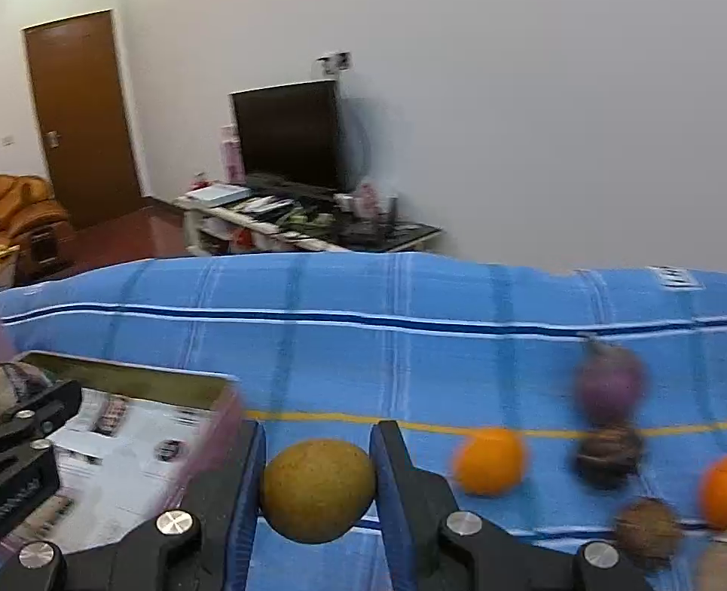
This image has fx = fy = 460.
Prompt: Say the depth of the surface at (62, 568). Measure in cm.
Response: 5.4 cm.

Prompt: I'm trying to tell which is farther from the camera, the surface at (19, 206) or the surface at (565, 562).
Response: The surface at (19, 206).

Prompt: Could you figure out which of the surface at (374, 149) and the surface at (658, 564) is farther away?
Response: The surface at (374, 149).

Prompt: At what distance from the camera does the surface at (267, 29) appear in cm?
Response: 195.7 cm.

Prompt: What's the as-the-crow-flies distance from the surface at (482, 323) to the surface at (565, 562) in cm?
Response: 26.1 cm.

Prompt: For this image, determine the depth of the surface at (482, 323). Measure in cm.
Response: 32.3 cm.

